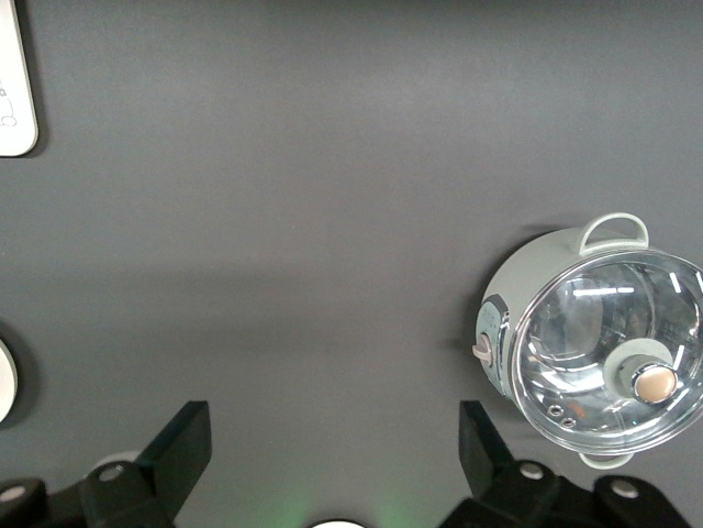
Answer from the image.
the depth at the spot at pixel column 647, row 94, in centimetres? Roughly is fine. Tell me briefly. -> Maybe 51 cm.
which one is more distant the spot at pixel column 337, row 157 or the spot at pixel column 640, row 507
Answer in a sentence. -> The spot at pixel column 337, row 157 is farther.
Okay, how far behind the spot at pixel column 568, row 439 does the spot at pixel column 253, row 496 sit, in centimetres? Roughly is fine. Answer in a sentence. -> I'd say 19 cm.
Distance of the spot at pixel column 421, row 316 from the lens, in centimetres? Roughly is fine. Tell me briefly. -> Somewhere near 59 cm.
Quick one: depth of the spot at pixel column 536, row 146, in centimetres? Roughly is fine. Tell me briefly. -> 53 cm.
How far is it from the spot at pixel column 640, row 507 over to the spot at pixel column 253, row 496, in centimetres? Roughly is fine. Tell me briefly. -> approx 69 cm
